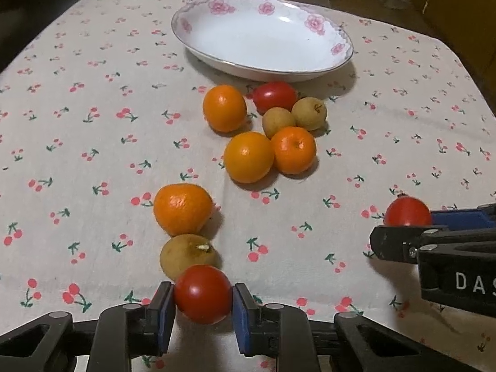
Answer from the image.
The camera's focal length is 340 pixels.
Find the true width of the orange seen at 247,153. Reply in plain English. Somewhere near 0.035 m.
How far into the scene is the small round tomato seen at 202,289, counting from the camera? Reply in plain English. The camera is 0.141 m from the small round tomato seen at 202,289.
Is the oval tomato seen at 405,209 or is the white floral plate seen at 250,37 the farther one from the camera? Reply in plain English. The white floral plate, I'd say.
